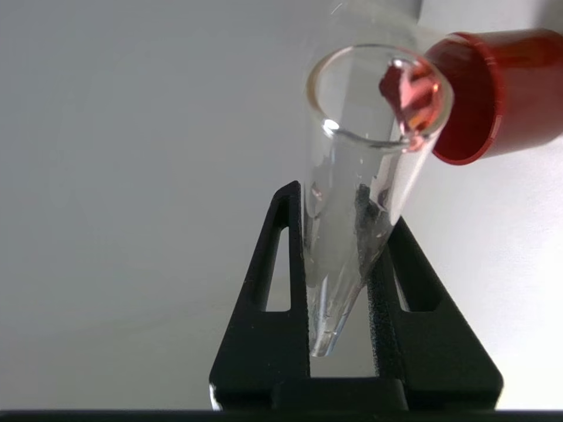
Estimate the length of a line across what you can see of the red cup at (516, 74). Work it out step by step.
Real span ≈ 7.3 cm
Edges: (514, 31), (522, 149)
Span in the image = √((522 − 514)² + (149 − 31)²) = 118 px
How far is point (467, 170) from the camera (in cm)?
37.2
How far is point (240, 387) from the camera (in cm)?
6.8
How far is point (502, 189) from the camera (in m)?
0.335
